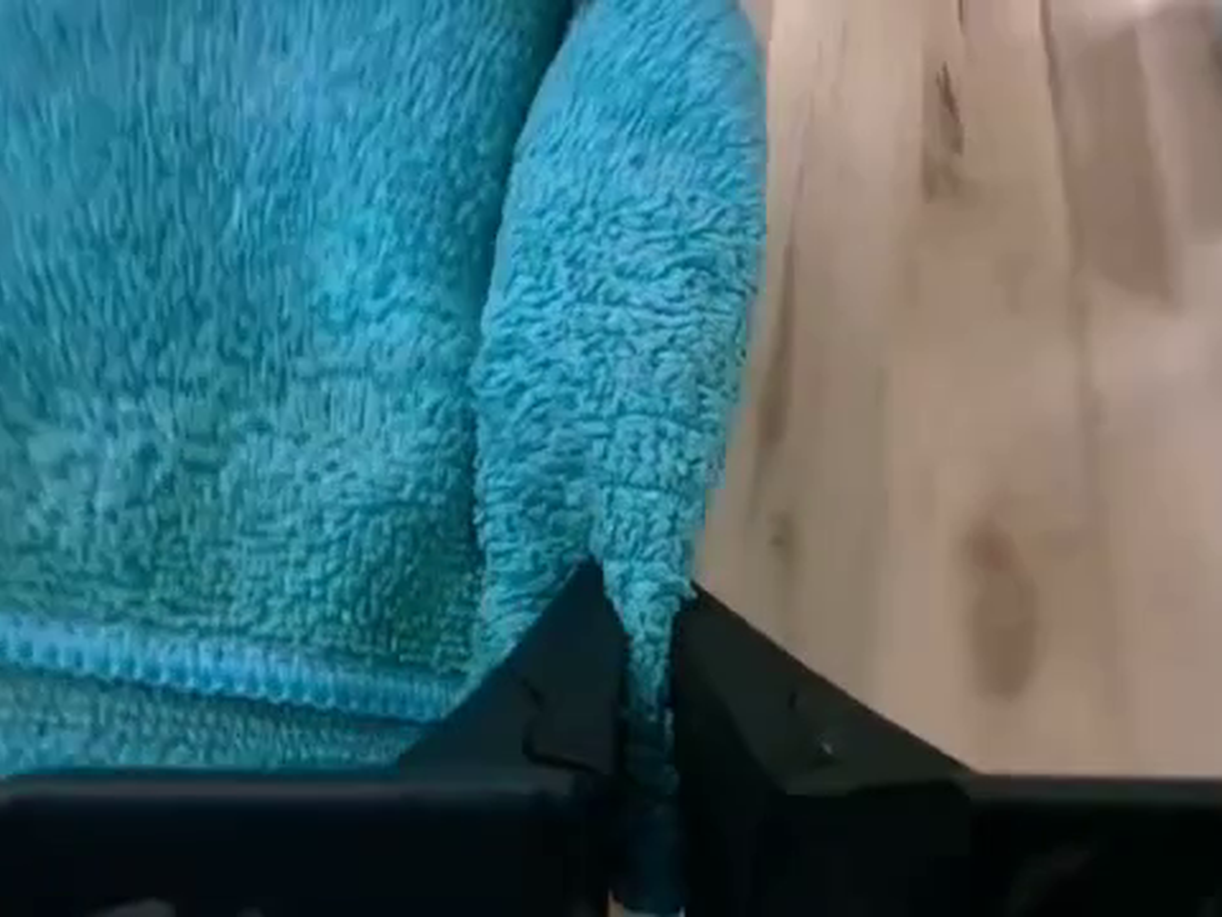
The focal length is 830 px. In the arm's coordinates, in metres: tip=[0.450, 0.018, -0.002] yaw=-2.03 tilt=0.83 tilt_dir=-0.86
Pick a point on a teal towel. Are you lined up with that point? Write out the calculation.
Teal towel: at (614, 485)
Going straight down, the gripper lands at: (627, 617)
Error right in the picture ≈ -0.010 m
Error up in the picture ≈ 0.012 m
Picture right, in the arm's axes = (cos(yaw), sin(yaw)) = (cos(-2.03), sin(-2.03)) = (-0.443, -0.896)
Picture up, in the arm's axes = (-sin(yaw), cos(yaw)) = (0.896, -0.443)
Move = error right × picture right + error up × picture up = -0.010 × (-0.443, -0.896) + 0.012 × (0.896, -0.443) = (0.015, 0.004) m
Target = tip + move = (0.450, 0.018) + (0.015, 0.004) = (0.465, 0.022) m
Length of the move = √(0.015² + 0.004²) = 0.016 m
Lined up (within 0.02 m)? 0.016 < 0.02, so yes
